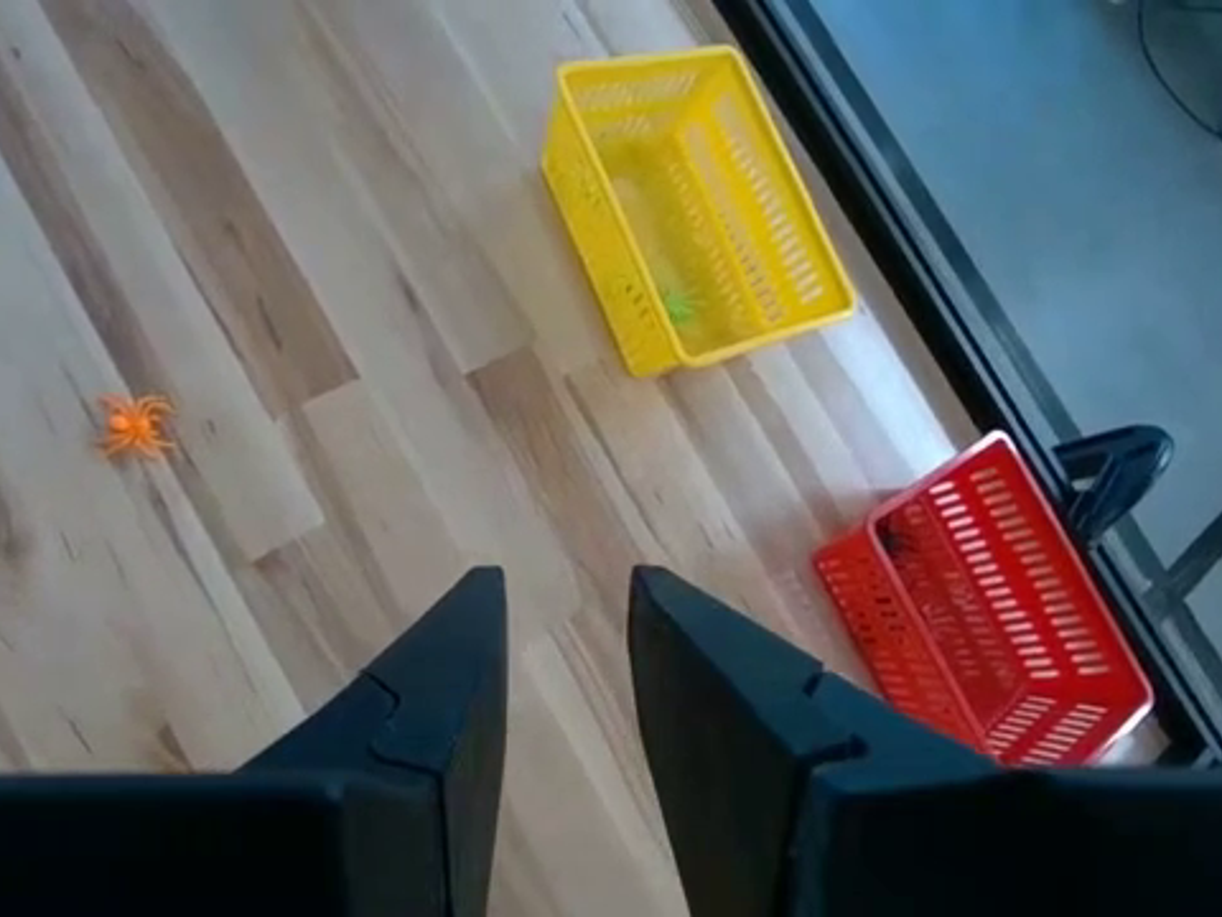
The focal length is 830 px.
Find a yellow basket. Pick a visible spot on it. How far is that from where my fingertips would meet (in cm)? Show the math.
Where the fingertips would meet: pixel (582, 600), depth ≈ 10.9 cm
Yellow basket: pixel (693, 220), depth ≈ 45.2 cm
Forward = object depth - fingertip depth = 45.2 - 10.9 = 34.3 cm
Right of the fingertips ≈ 9.4 cm
Down from the fingertips ≈ -14.9 cm
Straight-line distance = √(forward² + right² + down²) = √(34.3² + 9.4² + (-14.9)²) = 38.6 cm
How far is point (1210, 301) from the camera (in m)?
2.149
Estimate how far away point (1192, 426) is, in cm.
198.1
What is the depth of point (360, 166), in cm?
39.1
